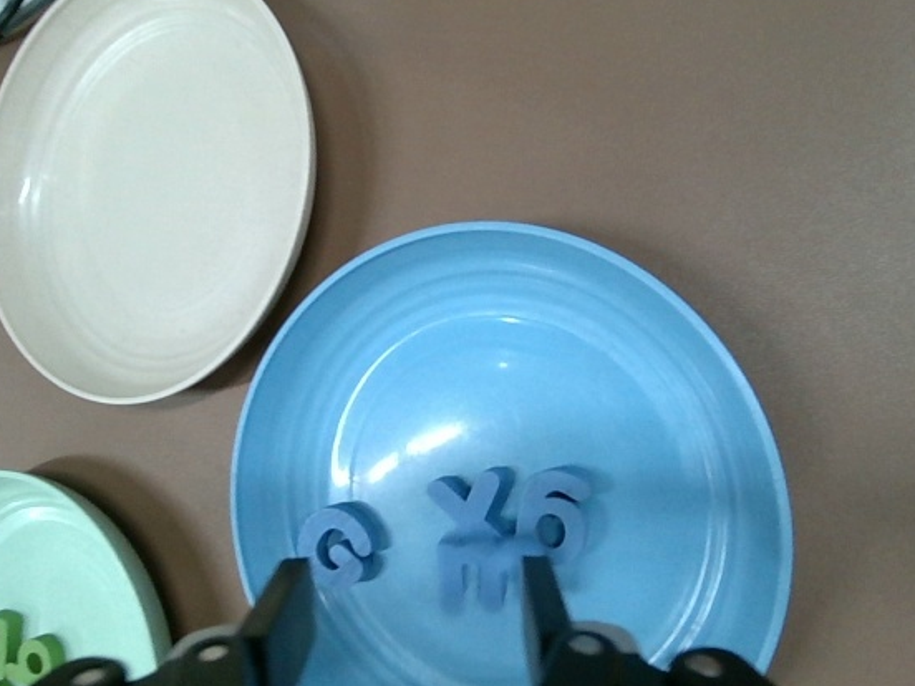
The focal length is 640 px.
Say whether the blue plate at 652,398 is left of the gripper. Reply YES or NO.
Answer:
NO
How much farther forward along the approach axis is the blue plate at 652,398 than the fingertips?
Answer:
Approx. 5.3 centimetres.
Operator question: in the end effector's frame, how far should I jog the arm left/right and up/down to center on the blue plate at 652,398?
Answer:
7.6 centimetres to the right, then 3.8 centimetres up.
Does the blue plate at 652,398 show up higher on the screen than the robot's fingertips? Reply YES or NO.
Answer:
YES.
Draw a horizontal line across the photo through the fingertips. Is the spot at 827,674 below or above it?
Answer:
Below.
